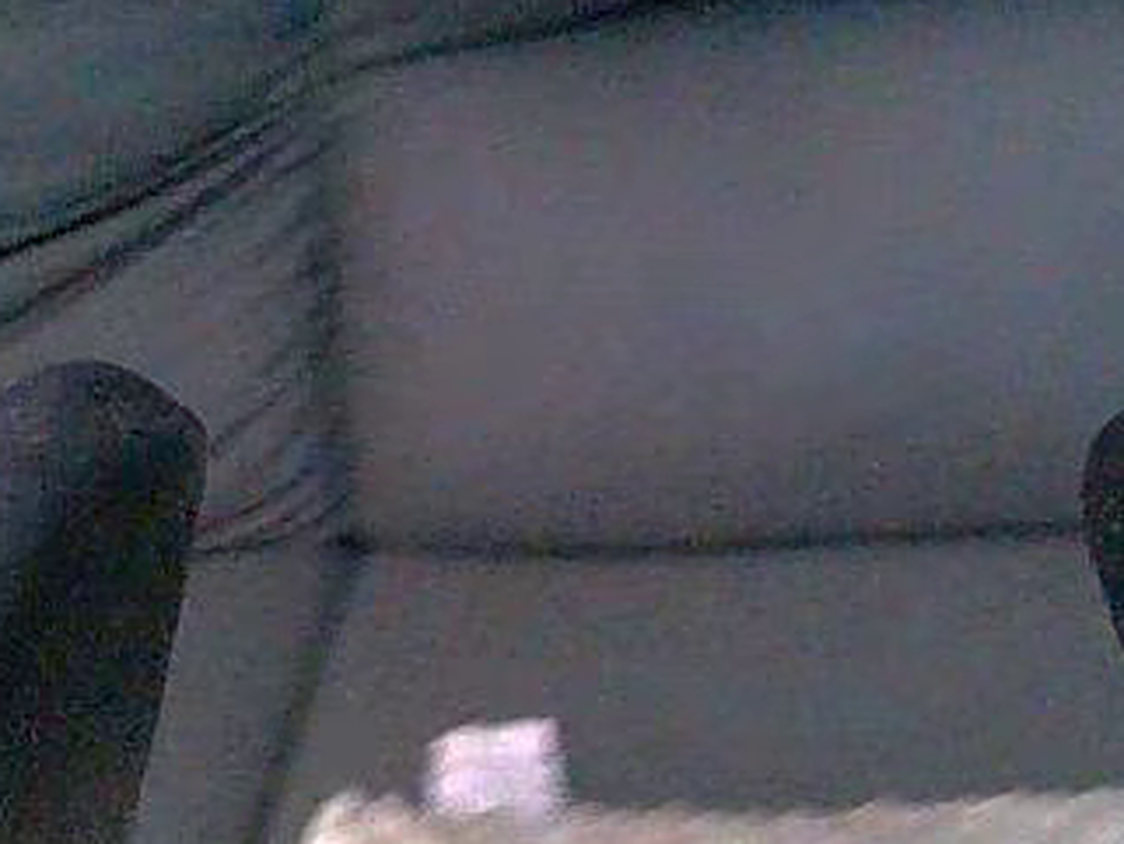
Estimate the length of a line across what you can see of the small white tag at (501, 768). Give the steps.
Real size ≈ 5.8 cm
Edges: (425, 768), (565, 768)
Size in pixels = 565 − 425 = 140 px
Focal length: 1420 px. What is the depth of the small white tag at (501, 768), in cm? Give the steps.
Distance from the camera = focal length × real size / size in pixels = 1420 × 5.8 / 140 = 58.8 cm
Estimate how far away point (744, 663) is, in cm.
61.4
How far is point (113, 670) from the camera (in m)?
0.08
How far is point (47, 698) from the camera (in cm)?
7.3
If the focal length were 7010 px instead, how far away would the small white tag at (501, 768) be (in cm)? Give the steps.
Distance from the camera = focal length × real size / size in pixels = 7010 × 5.8 / 140 = 290.4 cm
